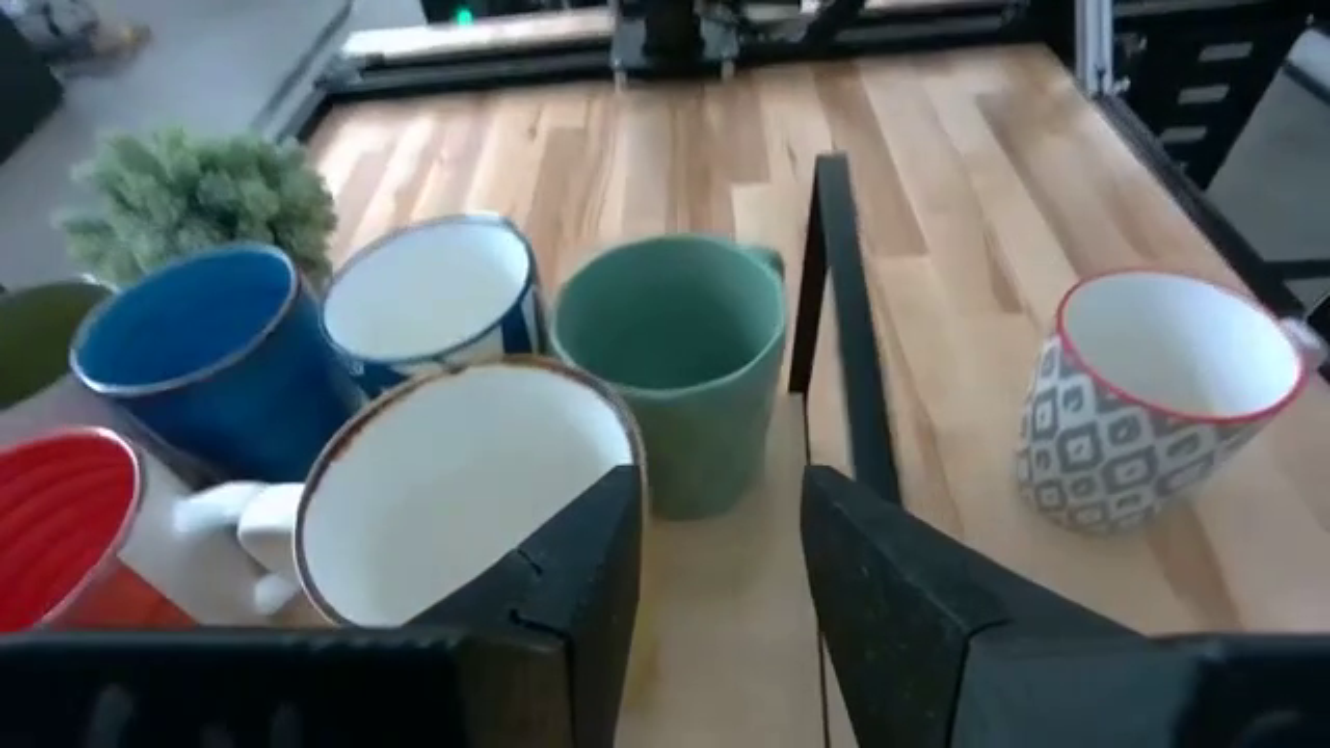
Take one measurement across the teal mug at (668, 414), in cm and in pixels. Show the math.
Physical span ≈ 12.9 cm
Endpoints: (668, 235), (668, 518)
Apparent span = 518 - 235 = 283 px
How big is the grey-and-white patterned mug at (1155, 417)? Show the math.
Physical span ≈ 11.8 cm
Endpoints: (1108, 533), (1211, 283)
Apparent span = √((1211 - 1108)² + (533 - 283)²) = 270 px
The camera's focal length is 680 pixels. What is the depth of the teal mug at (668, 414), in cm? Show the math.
Distance = focal length × physical span / apparent span = 680 × 12.9 / 283 = 31.0 cm
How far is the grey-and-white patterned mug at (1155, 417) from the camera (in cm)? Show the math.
Distance = focal length × physical span / apparent span = 680 × 11.8 / 270 = 29.7 cm
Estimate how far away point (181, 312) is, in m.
0.296
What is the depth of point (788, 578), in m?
0.307
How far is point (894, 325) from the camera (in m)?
0.428
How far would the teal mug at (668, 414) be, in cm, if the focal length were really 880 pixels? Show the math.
Distance = focal length × physical span / apparent span = 880 × 12.9 / 283 = 40.1 cm
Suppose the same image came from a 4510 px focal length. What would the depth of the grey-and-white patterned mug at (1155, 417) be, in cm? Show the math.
Distance = focal length × physical span / apparent span = 4510 × 11.8 / 270 = 197.1 cm
